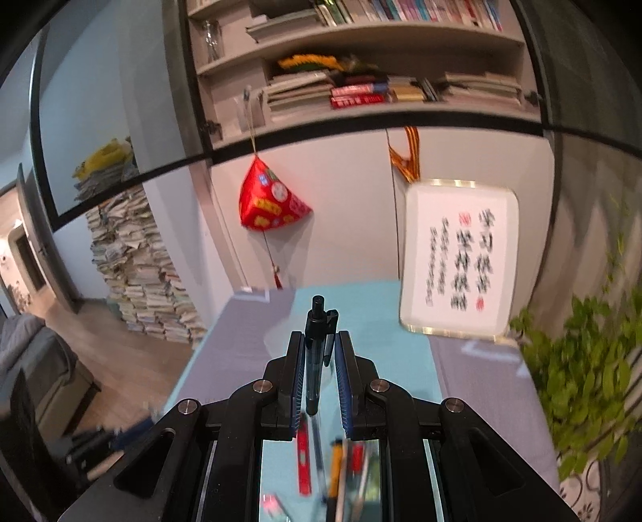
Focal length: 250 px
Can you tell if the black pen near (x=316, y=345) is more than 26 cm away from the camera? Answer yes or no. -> No
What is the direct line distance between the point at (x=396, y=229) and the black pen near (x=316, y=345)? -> 60.6 cm
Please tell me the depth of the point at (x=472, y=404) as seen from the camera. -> 25.0 cm
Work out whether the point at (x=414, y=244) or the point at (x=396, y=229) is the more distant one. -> The point at (x=396, y=229)
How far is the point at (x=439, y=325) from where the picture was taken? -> 36.6 cm
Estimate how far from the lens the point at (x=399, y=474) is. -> 4.2 cm
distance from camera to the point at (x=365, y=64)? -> 53.2 cm
